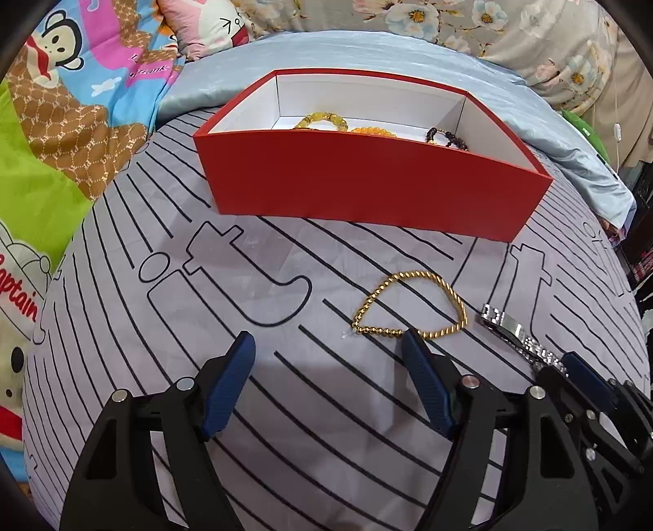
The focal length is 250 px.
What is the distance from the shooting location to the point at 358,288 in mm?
138

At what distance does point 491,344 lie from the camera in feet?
0.389

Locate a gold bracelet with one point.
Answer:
(408, 306)

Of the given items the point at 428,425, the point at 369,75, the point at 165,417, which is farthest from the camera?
the point at 369,75

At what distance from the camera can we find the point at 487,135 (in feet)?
0.604

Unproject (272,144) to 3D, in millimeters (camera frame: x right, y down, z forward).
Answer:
(-29, -64, 120)

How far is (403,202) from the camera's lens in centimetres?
14.6

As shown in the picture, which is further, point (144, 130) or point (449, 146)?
point (144, 130)

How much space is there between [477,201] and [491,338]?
8.4 cm

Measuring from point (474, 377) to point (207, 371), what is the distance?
3.79 inches

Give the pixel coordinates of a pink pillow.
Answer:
(208, 24)

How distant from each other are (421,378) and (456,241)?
0.107 metres

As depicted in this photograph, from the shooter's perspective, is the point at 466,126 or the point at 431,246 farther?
the point at 466,126

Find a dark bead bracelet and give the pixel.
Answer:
[442, 136]

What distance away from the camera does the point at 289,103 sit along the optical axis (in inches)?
9.98

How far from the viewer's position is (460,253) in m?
0.152

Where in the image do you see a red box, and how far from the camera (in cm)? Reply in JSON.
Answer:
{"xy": [367, 191], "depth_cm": 14.2}

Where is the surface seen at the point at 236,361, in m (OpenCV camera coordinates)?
(-0.036, 0.038, 0.091)

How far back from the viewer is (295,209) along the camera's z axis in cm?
16.1

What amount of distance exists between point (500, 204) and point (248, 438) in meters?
0.196

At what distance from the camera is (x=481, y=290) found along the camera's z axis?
0.451ft
